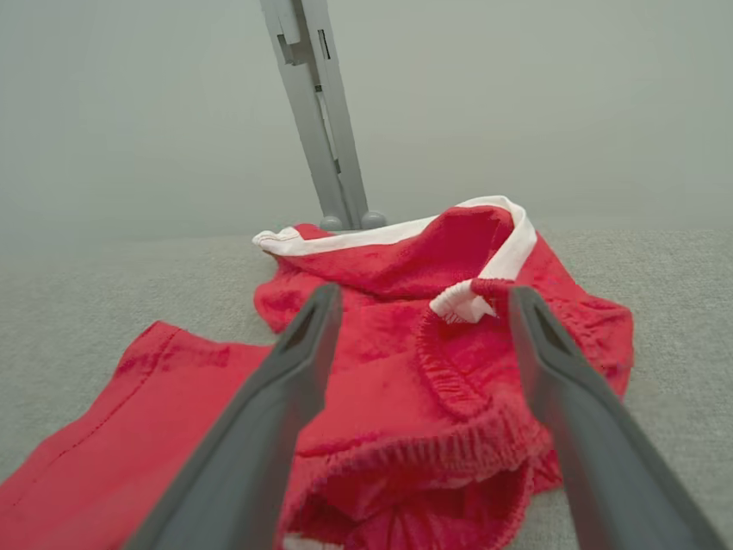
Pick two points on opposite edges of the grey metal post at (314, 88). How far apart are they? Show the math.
Physical span ≈ 7.8 cm
Endpoints: (287, 95), (341, 82)
Span in the image = √((341 − 287)² + (95 − 82)²) = 56 px
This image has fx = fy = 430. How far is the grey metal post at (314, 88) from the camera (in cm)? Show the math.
Depth = focal length × physical span / span in the image = 430 × 7.8 / 56 = 59.9 cm
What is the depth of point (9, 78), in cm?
60.0
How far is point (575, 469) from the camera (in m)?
0.068
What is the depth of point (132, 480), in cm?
17.6
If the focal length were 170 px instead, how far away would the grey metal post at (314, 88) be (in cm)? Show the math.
Depth = focal length × physical span / span in the image = 170 × 7.8 / 56 = 23.7 cm
